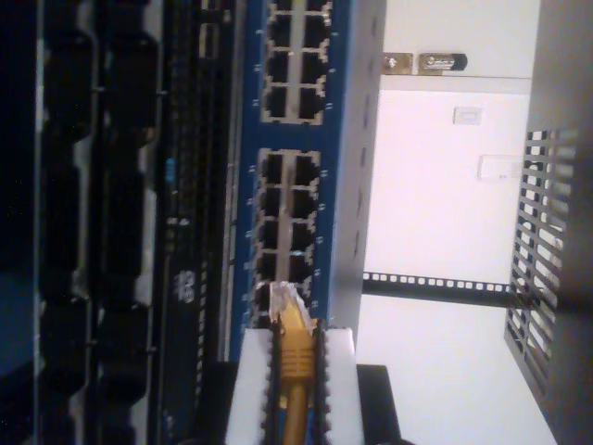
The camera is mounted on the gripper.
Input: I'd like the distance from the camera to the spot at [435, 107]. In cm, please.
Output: 282.5 centimetres
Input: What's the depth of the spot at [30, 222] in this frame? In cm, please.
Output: 24.7 centimetres
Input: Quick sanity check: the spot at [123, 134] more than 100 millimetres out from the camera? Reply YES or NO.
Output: YES
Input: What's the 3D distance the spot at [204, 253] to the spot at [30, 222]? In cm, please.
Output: 7.9 centimetres
